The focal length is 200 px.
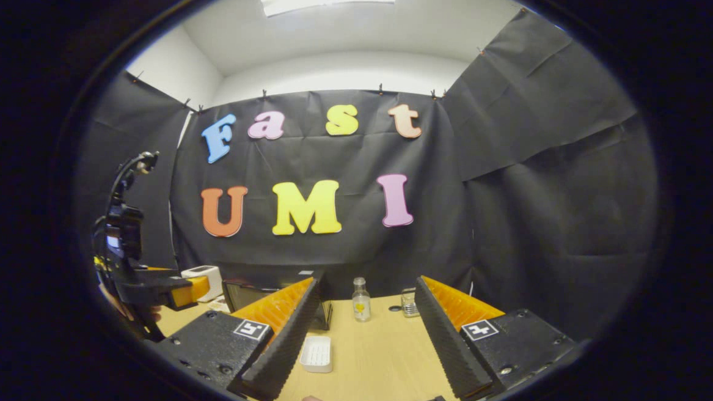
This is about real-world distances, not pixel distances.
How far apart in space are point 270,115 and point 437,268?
1.391 meters

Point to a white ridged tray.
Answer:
[316,353]

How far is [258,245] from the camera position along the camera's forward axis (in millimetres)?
904

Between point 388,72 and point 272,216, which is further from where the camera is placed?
point 388,72

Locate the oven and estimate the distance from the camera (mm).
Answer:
[241,294], 505 mm

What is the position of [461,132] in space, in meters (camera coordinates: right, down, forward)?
(0.604, -0.454, 0.960)

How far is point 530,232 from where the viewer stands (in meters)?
0.530

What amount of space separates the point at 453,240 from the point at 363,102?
3.601 ft

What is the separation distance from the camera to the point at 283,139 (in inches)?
40.90

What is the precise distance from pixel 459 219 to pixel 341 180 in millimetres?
665

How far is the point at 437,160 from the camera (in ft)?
3.354

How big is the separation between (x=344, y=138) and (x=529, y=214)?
3.358 ft

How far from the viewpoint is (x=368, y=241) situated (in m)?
0.939

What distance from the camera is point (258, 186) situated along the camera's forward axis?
0.965 meters

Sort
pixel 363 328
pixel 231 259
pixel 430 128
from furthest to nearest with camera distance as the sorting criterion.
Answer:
pixel 430 128
pixel 231 259
pixel 363 328

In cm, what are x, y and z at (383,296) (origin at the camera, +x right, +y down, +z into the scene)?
(13.7, 55.9, 88.9)

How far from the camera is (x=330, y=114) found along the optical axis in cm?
111.5

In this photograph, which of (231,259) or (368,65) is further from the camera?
(368,65)

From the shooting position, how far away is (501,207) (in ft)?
2.315
